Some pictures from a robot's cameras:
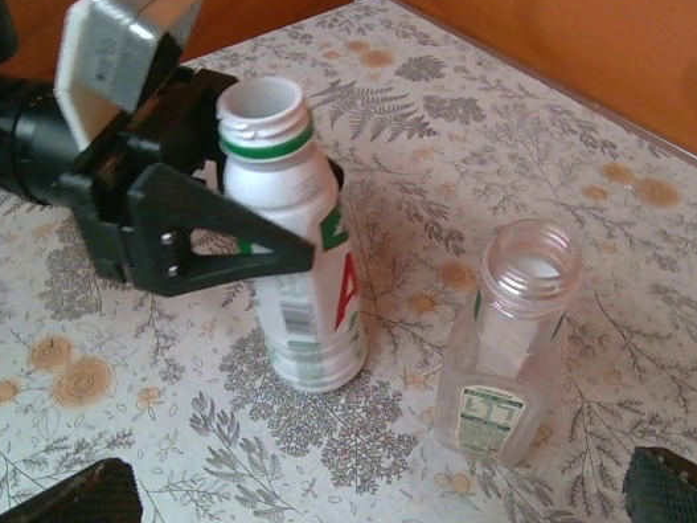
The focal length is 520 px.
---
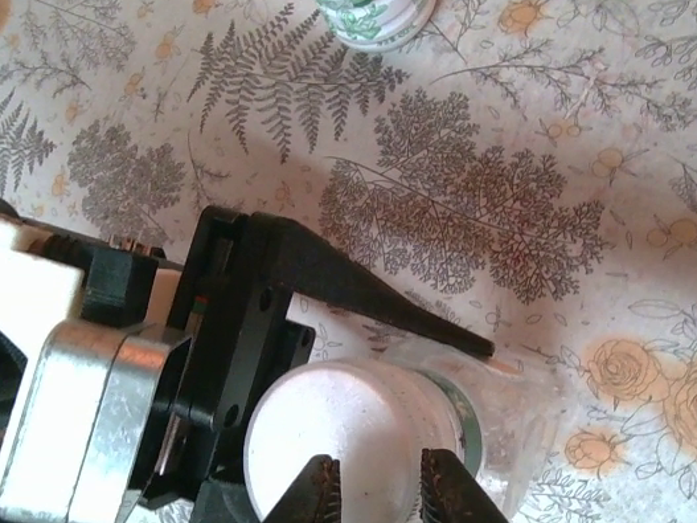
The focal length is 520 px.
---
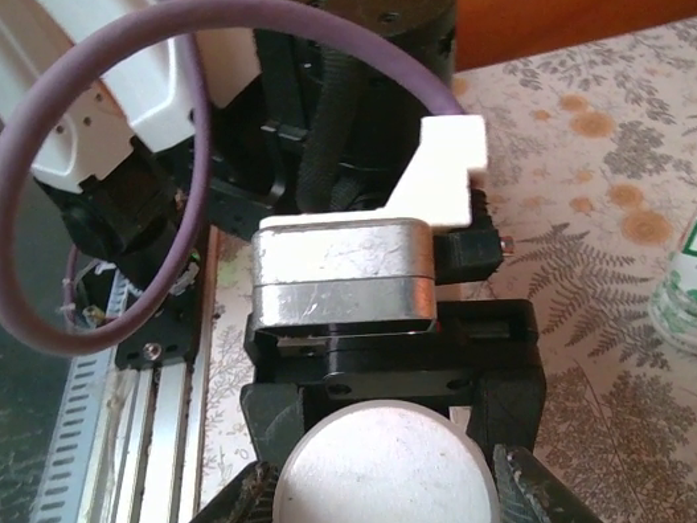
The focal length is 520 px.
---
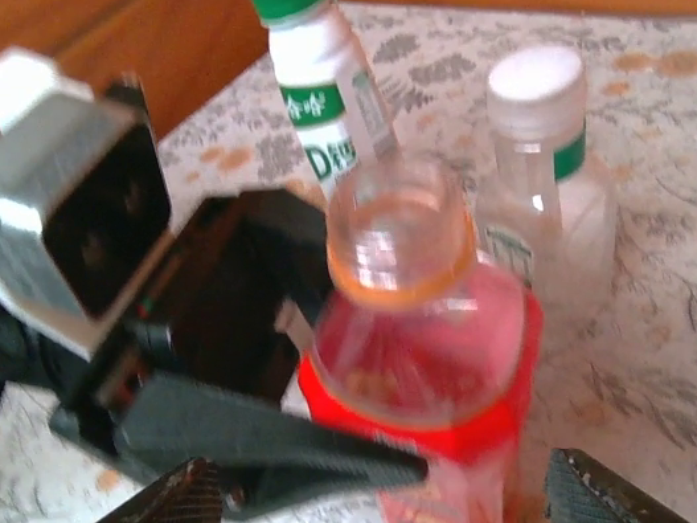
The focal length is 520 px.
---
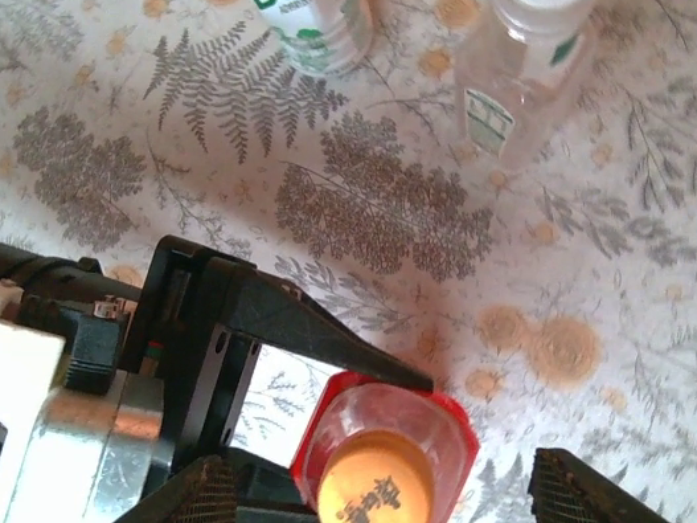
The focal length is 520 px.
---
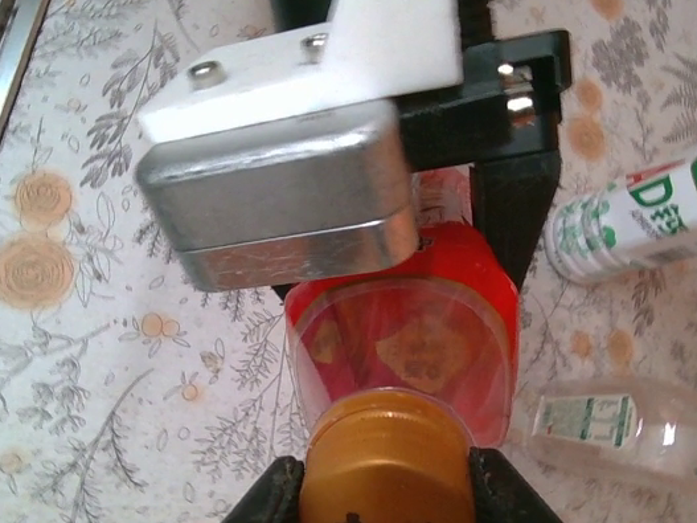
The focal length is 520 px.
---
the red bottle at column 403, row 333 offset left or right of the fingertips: Right: 0.5 centimeters.
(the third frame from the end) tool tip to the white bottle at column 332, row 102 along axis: 24.1 centimeters.
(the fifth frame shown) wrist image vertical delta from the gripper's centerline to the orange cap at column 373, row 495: Down: 2.8 centimeters.
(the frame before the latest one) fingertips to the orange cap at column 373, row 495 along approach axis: 2.2 centimeters.
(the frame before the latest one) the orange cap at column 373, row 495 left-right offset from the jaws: Left: 0.2 centimeters.
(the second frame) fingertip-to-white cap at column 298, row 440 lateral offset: Left: 1.7 centimeters.
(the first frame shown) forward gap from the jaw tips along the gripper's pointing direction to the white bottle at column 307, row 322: 17.8 centimeters.
